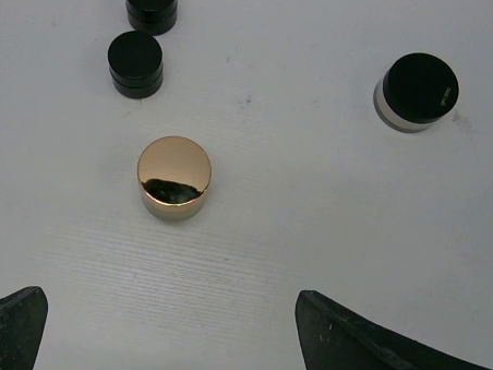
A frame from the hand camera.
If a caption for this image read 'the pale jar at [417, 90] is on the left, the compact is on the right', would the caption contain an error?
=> yes
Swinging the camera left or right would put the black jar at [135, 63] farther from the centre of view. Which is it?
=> right
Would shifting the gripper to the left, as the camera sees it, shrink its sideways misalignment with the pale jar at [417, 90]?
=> no
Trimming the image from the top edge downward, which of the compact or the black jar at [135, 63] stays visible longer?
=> the compact
